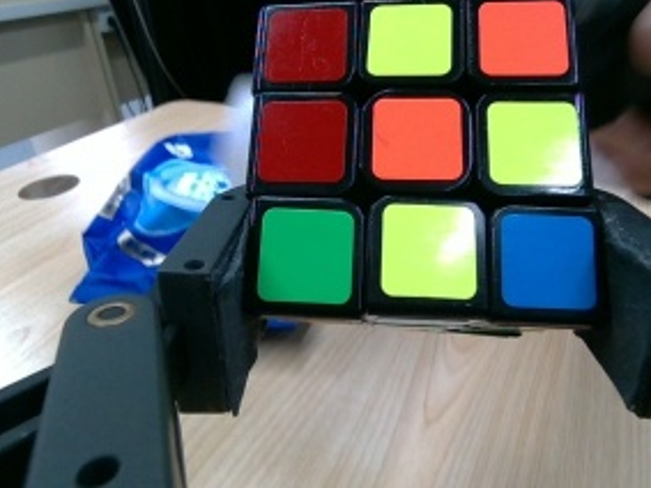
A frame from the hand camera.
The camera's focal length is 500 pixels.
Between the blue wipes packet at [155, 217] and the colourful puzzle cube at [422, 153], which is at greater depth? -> blue wipes packet
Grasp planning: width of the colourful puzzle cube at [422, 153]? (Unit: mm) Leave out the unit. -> 60
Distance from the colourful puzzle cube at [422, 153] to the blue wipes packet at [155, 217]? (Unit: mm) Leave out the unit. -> 238
